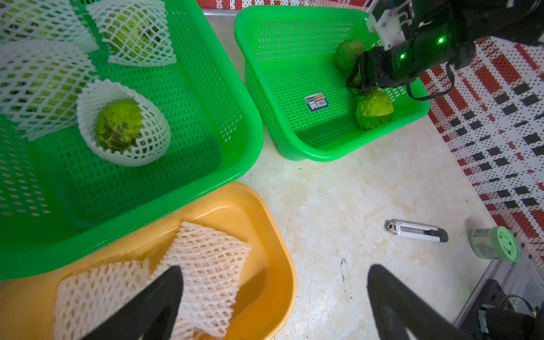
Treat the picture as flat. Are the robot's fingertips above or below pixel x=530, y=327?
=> above
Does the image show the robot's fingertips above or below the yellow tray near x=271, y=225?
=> below
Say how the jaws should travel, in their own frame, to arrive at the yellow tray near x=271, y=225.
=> 0.4 centimetres to the left; 7.9 centimetres down; 11.9 centimetres forward
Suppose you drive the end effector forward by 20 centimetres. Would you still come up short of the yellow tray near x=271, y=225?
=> nope
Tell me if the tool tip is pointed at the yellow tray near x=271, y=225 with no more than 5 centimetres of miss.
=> nope
